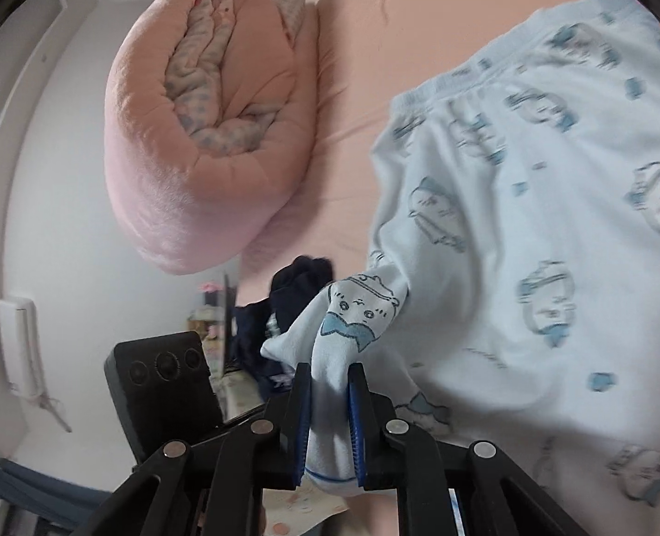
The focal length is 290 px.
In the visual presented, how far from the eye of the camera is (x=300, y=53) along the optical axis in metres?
0.450

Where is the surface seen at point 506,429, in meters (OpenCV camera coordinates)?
(0.081, 0.071, 0.097)

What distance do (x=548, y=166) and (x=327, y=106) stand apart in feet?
1.197

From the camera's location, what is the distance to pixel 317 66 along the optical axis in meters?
0.467

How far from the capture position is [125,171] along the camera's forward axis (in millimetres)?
303

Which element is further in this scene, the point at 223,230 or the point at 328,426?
the point at 223,230

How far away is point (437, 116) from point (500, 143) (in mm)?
49

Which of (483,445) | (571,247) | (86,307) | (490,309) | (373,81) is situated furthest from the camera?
(86,307)

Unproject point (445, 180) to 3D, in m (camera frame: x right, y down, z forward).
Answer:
(0.066, -0.052, 0.151)

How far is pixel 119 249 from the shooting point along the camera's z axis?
4.709 ft

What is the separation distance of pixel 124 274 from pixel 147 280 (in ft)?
0.542

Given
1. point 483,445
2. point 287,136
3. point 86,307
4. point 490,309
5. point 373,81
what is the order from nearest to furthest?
point 483,445 < point 490,309 < point 373,81 < point 287,136 < point 86,307

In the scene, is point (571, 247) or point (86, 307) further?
point (86, 307)

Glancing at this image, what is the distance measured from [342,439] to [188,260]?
1.694 feet

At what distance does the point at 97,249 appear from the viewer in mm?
1374

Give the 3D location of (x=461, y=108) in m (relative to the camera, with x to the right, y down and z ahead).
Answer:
(0.082, -0.105, 0.149)

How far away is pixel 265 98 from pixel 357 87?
7.06 inches

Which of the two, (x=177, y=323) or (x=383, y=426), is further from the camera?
(x=177, y=323)

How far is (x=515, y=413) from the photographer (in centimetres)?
9.7

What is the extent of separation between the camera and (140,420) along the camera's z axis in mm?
138

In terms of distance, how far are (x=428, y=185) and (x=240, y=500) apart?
0.163 metres

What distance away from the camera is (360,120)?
294 millimetres

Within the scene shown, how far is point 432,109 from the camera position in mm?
165
